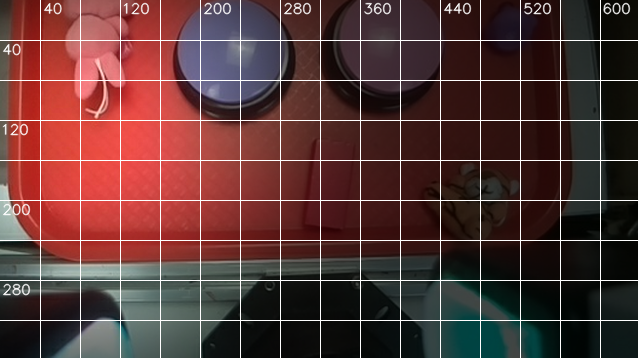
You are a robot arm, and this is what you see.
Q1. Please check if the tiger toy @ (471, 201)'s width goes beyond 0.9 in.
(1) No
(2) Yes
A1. 2

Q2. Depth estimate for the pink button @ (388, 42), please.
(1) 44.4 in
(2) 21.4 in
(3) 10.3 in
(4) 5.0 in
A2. 3

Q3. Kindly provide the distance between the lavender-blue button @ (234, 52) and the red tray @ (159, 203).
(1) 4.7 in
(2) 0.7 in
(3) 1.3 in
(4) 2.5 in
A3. 1

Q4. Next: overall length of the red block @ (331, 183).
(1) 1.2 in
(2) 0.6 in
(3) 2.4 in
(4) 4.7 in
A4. 3

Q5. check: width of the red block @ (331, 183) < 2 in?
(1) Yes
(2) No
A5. 1

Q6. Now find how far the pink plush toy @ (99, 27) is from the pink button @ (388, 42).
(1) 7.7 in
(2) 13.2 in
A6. 1

